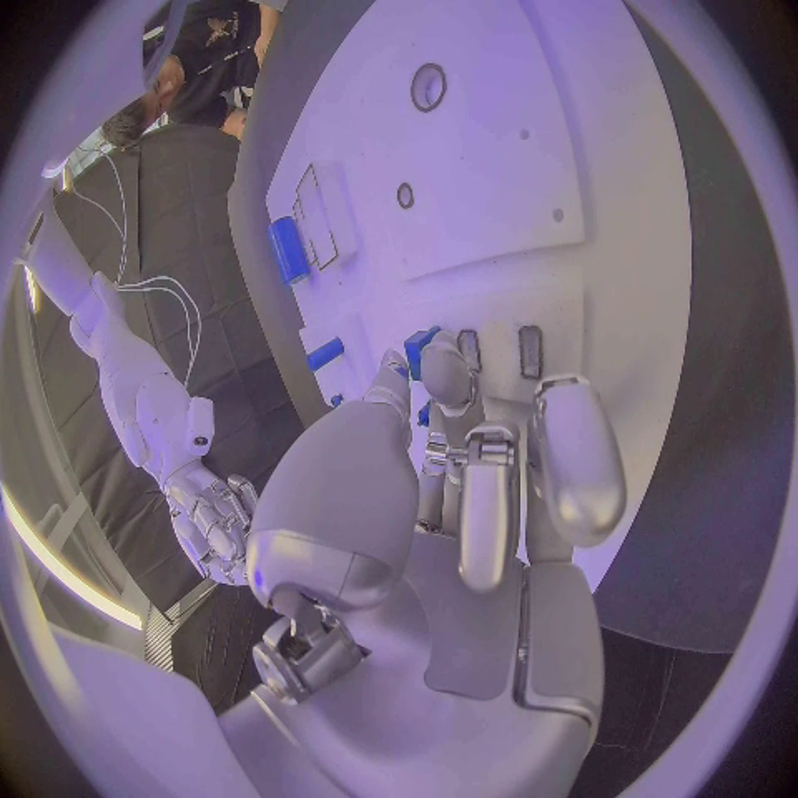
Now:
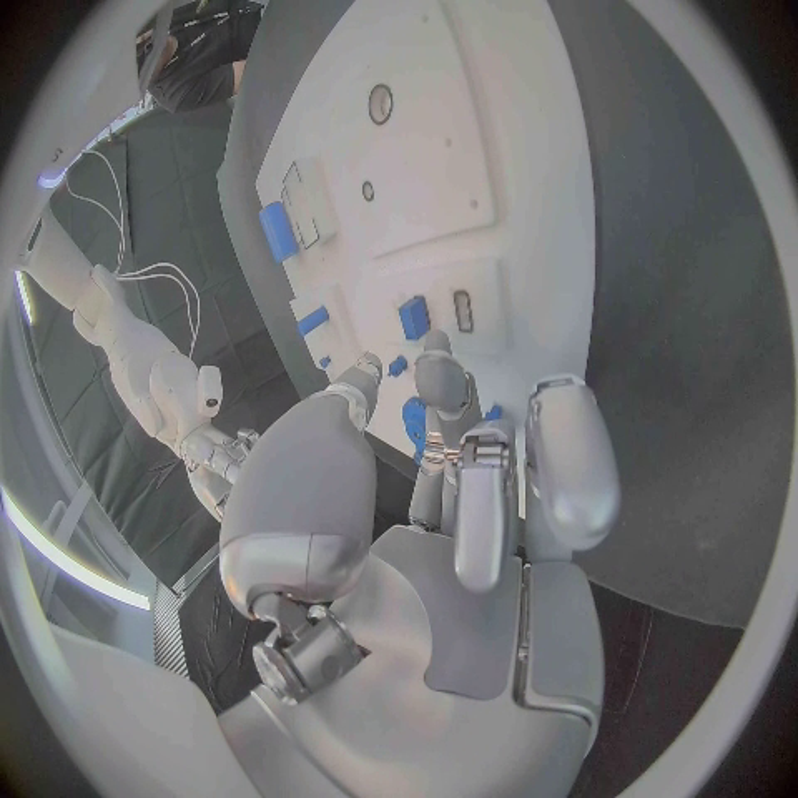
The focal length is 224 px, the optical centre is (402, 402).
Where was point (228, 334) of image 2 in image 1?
[234, 360]
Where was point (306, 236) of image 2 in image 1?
[321, 255]
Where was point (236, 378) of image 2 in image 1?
[239, 407]
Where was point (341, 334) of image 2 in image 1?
[358, 370]
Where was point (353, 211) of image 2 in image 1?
[383, 222]
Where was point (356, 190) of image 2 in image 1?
[389, 195]
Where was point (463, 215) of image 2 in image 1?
[542, 228]
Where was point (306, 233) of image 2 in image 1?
[322, 251]
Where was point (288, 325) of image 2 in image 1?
[296, 356]
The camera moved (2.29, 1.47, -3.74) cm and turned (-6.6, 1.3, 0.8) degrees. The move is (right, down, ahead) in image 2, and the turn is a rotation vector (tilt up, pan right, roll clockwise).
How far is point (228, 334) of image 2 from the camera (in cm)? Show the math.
In image 1: (234, 360)
Lens distortion: too large to triangulate
Depth ≈ 83.9 cm
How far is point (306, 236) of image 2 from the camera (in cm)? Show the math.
In image 1: (321, 255)
Lens distortion: too large to triangulate
Depth ≈ 18.9 cm
